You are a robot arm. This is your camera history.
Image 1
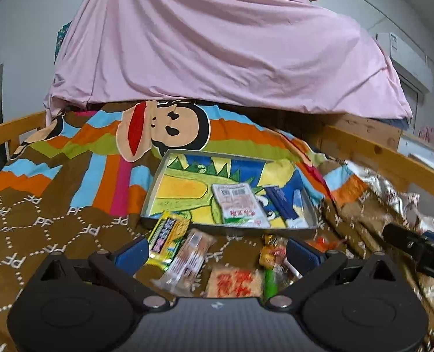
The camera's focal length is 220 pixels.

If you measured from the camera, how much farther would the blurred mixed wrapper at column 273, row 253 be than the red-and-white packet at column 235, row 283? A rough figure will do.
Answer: 7 cm
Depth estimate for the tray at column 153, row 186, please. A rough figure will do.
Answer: 47 cm
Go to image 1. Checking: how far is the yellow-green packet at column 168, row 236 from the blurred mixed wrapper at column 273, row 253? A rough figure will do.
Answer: 17 cm
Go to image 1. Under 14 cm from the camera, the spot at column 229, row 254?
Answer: nope
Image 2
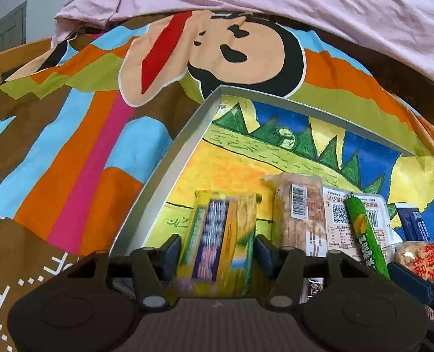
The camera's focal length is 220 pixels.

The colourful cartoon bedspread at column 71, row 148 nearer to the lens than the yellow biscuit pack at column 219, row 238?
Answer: nope
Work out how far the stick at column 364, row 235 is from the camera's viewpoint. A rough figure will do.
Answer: 15 cm
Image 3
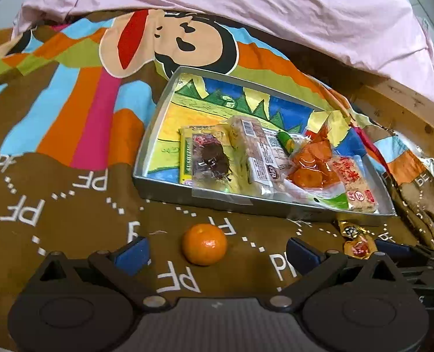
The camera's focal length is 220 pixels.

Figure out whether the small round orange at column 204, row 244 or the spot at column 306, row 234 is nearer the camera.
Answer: the small round orange at column 204, row 244
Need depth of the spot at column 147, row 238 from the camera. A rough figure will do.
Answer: 15 cm
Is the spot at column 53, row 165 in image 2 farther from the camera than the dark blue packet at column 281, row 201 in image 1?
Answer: nope
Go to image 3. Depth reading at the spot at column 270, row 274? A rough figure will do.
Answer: 15 cm
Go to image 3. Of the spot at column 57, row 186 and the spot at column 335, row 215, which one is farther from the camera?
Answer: the spot at column 335, row 215
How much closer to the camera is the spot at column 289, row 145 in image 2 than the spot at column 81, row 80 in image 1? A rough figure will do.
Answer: 42 cm
